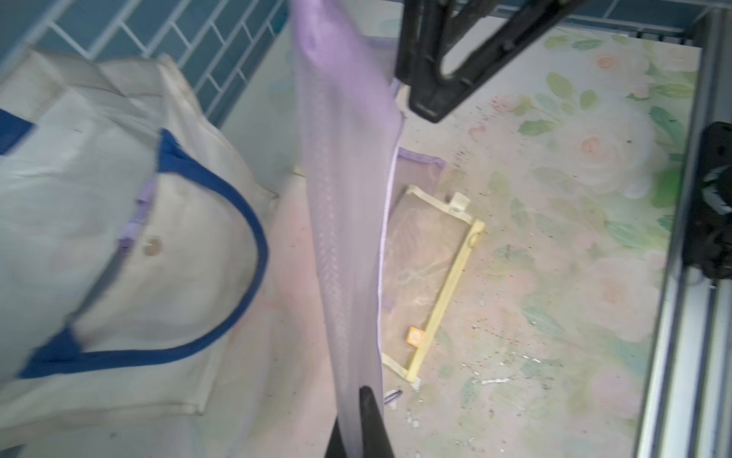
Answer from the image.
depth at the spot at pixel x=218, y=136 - 0.267 metres
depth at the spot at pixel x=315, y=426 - 0.322 metres
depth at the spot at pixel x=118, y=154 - 0.308 metres
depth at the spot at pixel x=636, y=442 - 0.278 metres
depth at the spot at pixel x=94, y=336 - 0.177 metres
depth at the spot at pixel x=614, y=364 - 0.300 metres
